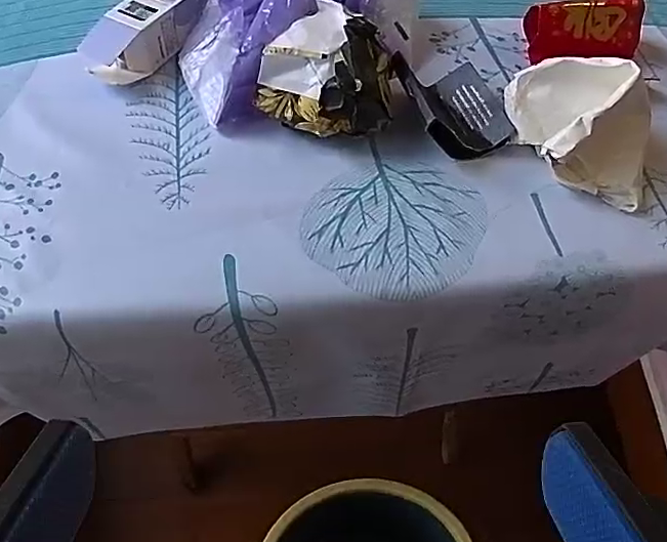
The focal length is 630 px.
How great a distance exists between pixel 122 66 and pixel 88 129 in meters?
0.04

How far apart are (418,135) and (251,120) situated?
97 millimetres

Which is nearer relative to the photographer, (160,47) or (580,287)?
(580,287)

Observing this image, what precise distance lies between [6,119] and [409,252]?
0.27 metres

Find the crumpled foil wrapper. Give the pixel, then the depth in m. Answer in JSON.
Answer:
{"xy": [321, 77], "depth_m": 0.317}

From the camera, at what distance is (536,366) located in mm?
389

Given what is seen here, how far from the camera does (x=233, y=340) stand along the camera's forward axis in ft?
1.01

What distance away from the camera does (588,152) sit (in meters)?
0.31

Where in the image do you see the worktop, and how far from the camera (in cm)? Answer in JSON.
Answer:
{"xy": [85, 282], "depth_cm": 29.7}

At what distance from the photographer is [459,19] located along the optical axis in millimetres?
415

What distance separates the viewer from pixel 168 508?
84.8cm

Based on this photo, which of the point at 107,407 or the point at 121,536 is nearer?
the point at 107,407

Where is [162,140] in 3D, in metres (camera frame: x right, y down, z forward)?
(-0.098, -0.075, 0.347)

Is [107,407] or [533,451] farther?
[533,451]

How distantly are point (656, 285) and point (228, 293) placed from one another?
0.756 feet

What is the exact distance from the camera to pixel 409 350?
0.34 metres

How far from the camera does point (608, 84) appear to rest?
306 millimetres

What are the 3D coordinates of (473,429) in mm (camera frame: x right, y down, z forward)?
(213, 240, 919)

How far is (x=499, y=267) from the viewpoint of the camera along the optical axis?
30.7cm
